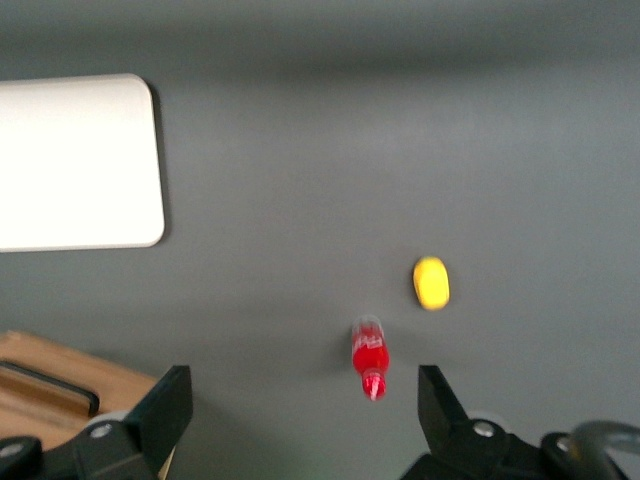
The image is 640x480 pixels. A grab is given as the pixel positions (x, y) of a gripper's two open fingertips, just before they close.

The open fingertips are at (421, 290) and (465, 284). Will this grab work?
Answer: No

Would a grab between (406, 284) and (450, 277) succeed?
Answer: Yes

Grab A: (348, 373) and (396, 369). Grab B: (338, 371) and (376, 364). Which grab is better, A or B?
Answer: A

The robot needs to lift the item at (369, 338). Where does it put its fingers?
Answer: [[352, 374], [390, 369]]

